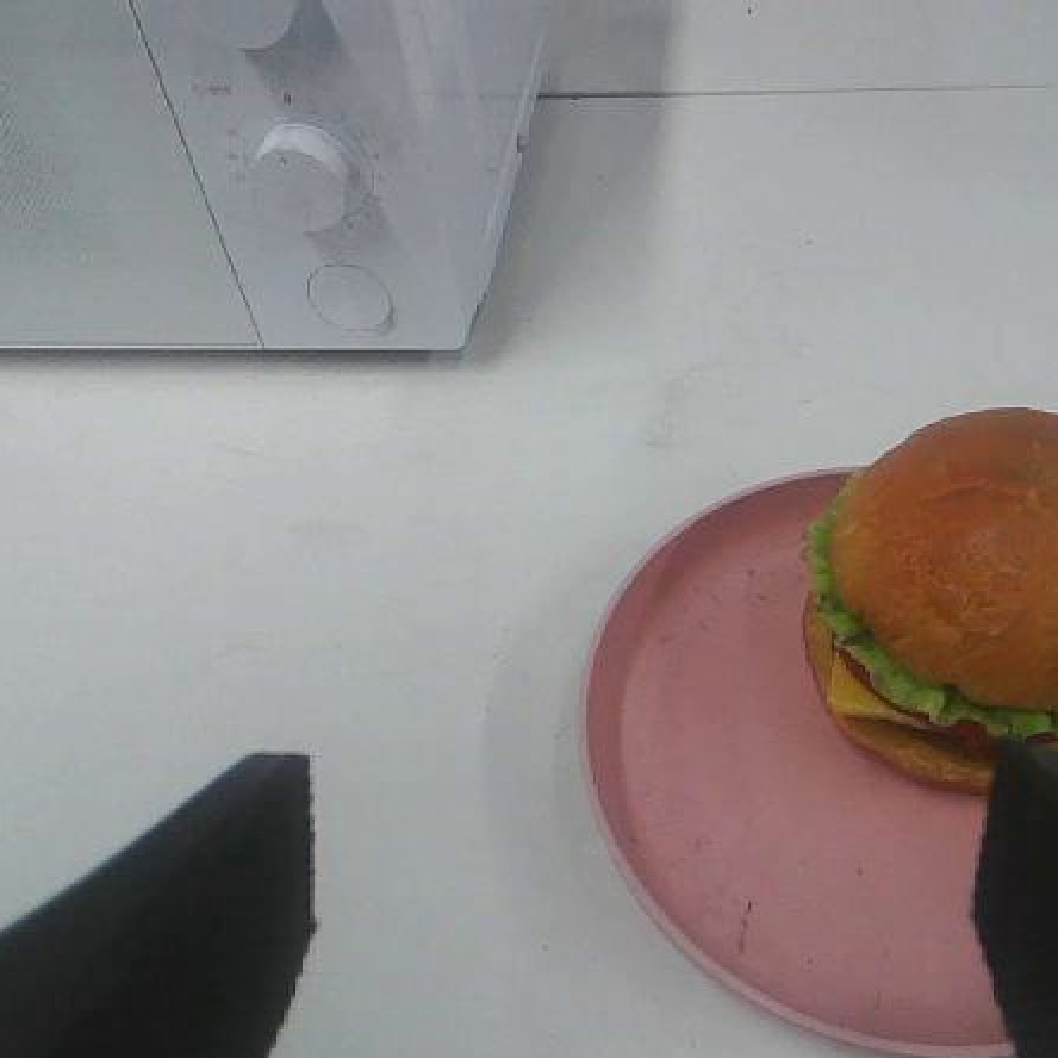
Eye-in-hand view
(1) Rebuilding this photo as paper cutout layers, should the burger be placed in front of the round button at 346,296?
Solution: Yes
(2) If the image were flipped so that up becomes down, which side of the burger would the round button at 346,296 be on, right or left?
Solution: Left
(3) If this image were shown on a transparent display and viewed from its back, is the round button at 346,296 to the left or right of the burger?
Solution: Right
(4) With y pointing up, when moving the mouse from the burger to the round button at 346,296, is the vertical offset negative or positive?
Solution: Positive
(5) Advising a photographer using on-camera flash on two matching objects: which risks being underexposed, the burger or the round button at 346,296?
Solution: The round button
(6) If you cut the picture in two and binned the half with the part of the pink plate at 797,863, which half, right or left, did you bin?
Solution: Right
